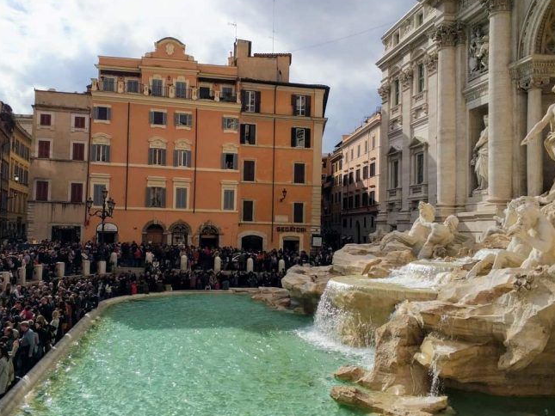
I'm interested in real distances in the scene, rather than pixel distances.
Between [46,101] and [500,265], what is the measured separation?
32.7 m

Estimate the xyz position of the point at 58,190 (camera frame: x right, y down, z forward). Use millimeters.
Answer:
(-15247, -1227, 33495)

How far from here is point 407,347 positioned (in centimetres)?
965

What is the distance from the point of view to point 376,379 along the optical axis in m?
9.59

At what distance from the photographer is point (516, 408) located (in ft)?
28.9

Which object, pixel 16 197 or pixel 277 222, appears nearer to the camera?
pixel 277 222

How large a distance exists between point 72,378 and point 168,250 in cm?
1689

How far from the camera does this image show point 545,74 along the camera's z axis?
58.1ft

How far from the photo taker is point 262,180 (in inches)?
1459

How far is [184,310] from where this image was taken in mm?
17583

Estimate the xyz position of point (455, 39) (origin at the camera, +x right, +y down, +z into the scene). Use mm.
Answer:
(7774, -7353, 21840)

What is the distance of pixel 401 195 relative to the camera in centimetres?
2617

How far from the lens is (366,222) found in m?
44.5

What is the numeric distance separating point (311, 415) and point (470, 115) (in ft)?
54.9

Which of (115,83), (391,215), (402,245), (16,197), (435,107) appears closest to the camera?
(402,245)

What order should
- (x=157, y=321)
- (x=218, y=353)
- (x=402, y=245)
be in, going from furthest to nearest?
(x=402, y=245) → (x=157, y=321) → (x=218, y=353)

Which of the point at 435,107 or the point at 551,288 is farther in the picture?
the point at 435,107

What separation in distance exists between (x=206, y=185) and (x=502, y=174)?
21184mm

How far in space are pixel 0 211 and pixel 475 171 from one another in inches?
1509

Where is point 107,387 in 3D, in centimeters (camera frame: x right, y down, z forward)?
(-330, 348, 933)

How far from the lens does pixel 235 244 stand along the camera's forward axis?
35.2 metres

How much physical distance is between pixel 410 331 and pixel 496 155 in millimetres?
11201
